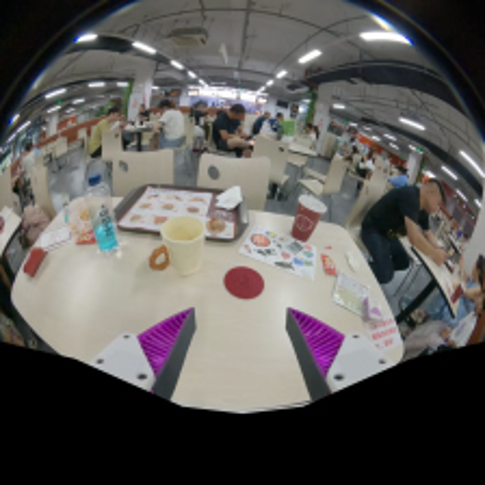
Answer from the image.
Which is further into the scene, the cream cup or the pale worktop?
That's the cream cup.
What's the grasp width for the cream cup?
roughly 7 cm
Figure out the length of the cream cup.
12 cm end to end.
